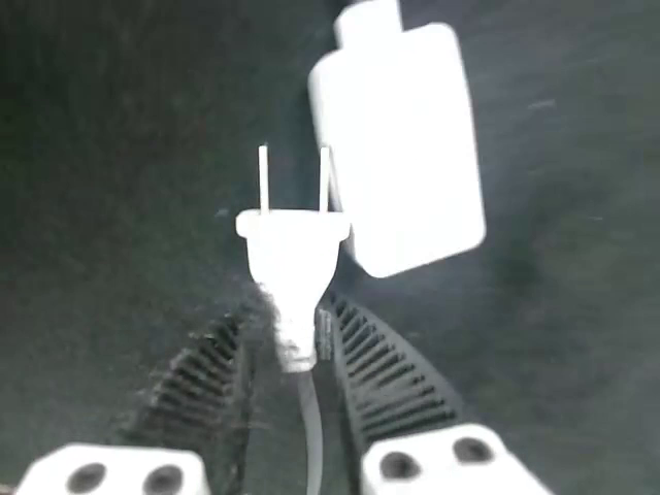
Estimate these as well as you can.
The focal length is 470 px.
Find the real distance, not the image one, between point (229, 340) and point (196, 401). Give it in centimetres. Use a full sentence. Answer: Measured point to point, point (229, 340) and point (196, 401) are 1.8 centimetres apart.
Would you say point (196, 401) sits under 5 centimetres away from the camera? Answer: No.
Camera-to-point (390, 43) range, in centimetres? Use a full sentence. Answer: From the viewpoint of this photo, point (390, 43) is 9.5 centimetres away.
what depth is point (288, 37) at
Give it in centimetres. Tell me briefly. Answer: Looking through the camera, point (288, 37) is about 10.7 centimetres away.
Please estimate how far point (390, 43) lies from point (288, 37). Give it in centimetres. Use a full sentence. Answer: Point (288, 37) lies at a distance from point (390, 43) of about 2.5 centimetres.
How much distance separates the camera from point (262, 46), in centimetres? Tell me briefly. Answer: From the lens, point (262, 46) is about 10.7 centimetres away.
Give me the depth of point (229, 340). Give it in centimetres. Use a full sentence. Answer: As far as I can tell, point (229, 340) is 10.2 centimetres from the camera.
